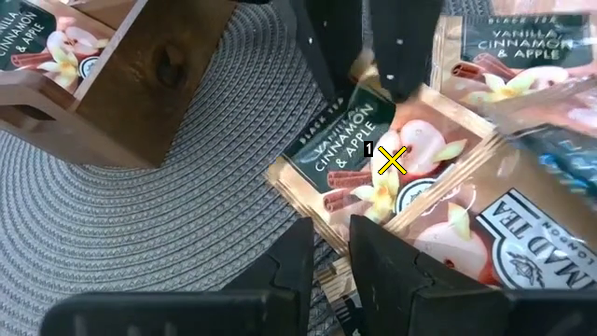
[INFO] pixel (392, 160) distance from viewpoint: 9.3 centimetres
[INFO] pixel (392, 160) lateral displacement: right: 1.8 centimetres
